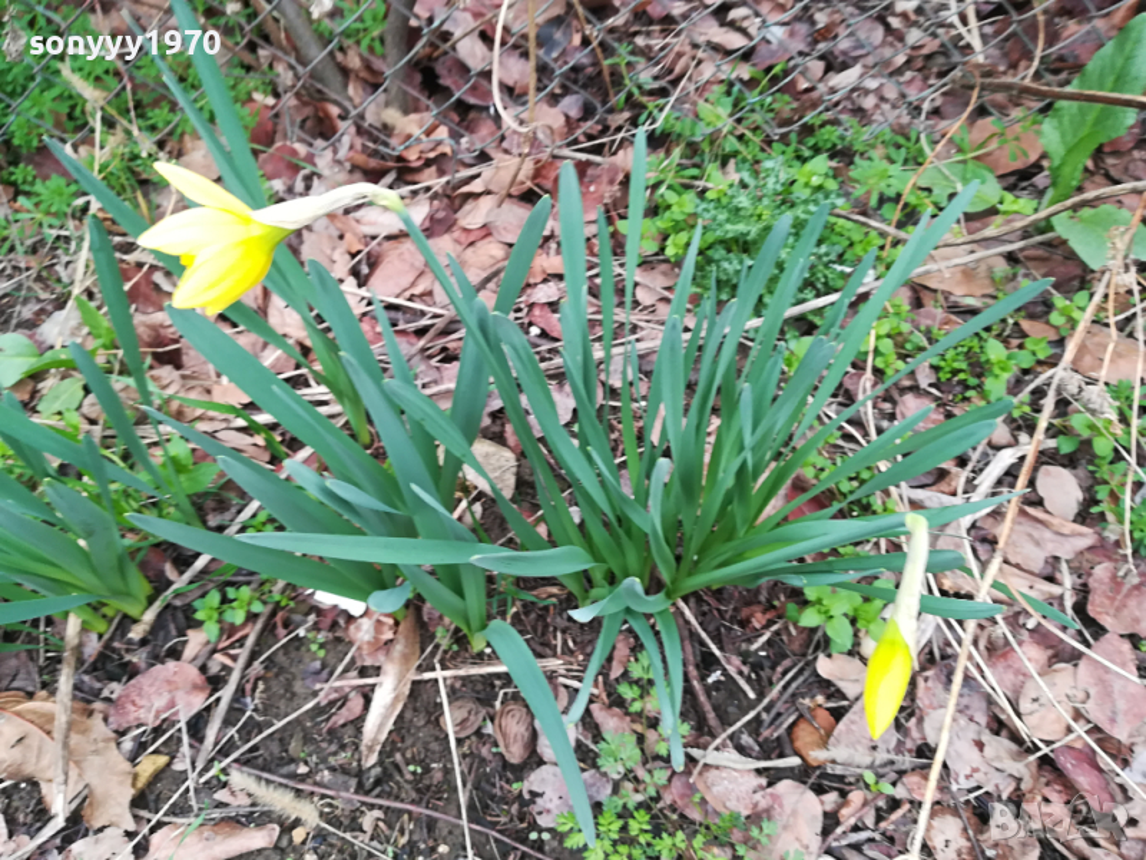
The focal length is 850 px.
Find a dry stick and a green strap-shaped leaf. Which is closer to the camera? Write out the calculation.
Dry stick: pixel (66, 715), depth ≈ 41.6 cm
Green strap-shaped leaf: pixel (545, 715), depth ≈ 33.5 cm
Comparison: 33.5 < 41.6
Answer: green strap-shaped leaf
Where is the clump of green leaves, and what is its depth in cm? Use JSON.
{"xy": [838, 614], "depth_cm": 43.3}
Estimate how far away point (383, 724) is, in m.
0.425
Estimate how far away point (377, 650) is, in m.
0.444
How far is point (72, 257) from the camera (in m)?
0.599
